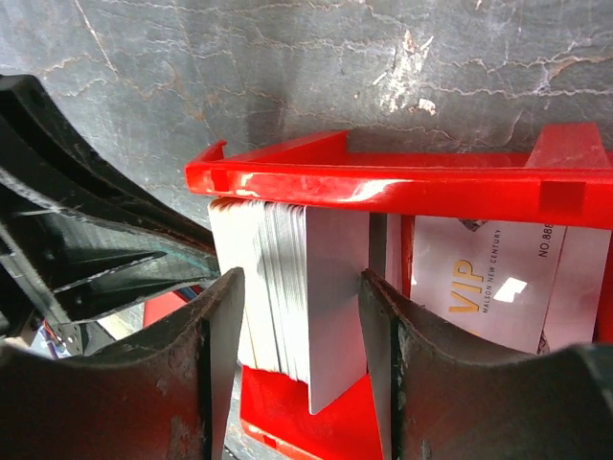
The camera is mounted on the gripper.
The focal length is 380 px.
Operator: Is it more than 90 millimeters from the camera to the spot at 576,91? (Y/N)
Robot: Y
Operator: Between the spot at 273,71 and the spot at 56,61, which is nearer the lens?
Robot: the spot at 273,71
Operator: The spot at 252,230 — depth, in mm?
Robot: around 151 millimeters
Operator: Which is further into the scene, the spot at 176,274 or the spot at 508,239?
Robot: the spot at 176,274
Operator: What distance separates the spot at 202,93 from the camera, in mm?
Robot: around 215 millimeters
